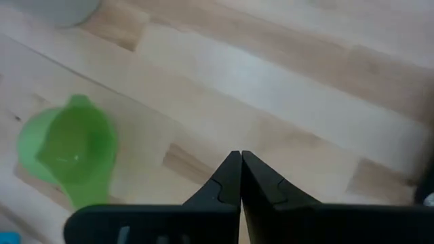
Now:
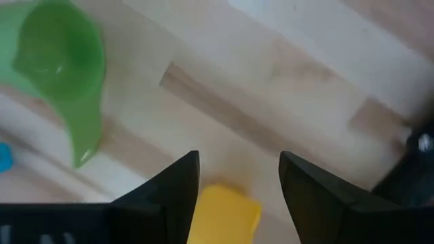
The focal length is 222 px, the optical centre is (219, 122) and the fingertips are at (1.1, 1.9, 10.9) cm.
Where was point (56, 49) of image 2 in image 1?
[77, 141]
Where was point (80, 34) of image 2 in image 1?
[98, 128]
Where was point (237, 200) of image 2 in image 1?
out of view
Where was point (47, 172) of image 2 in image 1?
out of view
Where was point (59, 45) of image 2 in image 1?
[79, 138]
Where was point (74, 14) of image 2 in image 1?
[96, 113]
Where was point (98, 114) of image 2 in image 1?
[106, 194]
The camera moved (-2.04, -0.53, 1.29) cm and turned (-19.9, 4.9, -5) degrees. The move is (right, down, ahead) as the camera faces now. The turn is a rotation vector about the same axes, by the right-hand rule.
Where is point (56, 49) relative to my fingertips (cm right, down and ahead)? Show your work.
In image 1: (77, 141)
Lens distortion: small
Without the rotation = (77, 141) rotated by (19.9, -4.9, 5) degrees = (44, 46)
Disparity in x = 44 - 56 = -12 px
Pixels from centre = 44 - 219 = -175 px
Depth = (focal length * move right - pixels from centre * move ahead) / disparity = (222 * (-2.04) - (-175) * 1.29) / (-12) = (-452.88 - (-225.75)) / (-12) = -227.13 / (-12) = 18.9 cm
Right of the camera ~ -14.1 cm
Down from the camera ~ -6.3 cm
Offset = (right, down, depth) - fingertips = (-14.1, -6.3, 18.9) - (1.1, 1.9, 10.9) = (-15.2, -8.2, 8.0) cm
Would the fingertips close on that exact spot? no
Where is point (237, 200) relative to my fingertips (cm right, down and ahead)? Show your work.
In image 1: out of view, so can't triangulate
Depth ~ 19.9 cm
Right of the camera = (x - centre x) * depth / focal length = (237 - 219) * 19.9 / 222 = 1.6 cm
Down from the camera = (y - centre y) * depth / focal length = (200 - 122) * 19.9 / 222 = 7.0 cm
Offset = (right, down, depth) - fingertips = (1.6, 7.0, 19.9) - (1.1, 1.9, 10.9) = (0.5, 5.1, 9.0) cm
Would the fingertips close on that exact spot? no
